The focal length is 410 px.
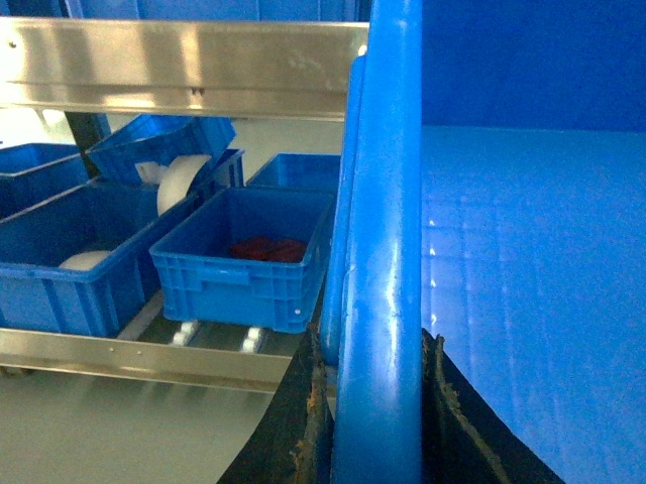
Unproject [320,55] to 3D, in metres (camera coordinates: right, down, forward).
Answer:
(-0.014, -0.199, 0.415)

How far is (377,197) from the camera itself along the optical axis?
0.094 m

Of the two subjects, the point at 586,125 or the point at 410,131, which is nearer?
the point at 410,131

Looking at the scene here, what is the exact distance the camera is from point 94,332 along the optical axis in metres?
0.800

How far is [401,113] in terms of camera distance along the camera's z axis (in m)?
0.106

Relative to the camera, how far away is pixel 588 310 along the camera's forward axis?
243mm

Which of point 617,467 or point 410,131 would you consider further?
point 617,467

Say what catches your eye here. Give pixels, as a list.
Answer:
- smaller blue box [247, 264]

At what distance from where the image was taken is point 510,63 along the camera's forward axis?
25.1 centimetres

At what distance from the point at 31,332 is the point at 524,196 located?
3.054ft

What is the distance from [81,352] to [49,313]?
0.102 meters

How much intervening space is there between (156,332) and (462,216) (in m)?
0.781

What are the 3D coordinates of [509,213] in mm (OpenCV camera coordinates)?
(118, -25, 274)

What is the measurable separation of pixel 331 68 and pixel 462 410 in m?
0.413

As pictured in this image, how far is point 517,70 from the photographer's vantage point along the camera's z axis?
25.6cm

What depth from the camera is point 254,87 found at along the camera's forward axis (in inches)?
17.67

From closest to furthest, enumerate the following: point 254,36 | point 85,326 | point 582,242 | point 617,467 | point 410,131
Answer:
1. point 410,131
2. point 617,467
3. point 582,242
4. point 254,36
5. point 85,326

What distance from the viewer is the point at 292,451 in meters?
0.063
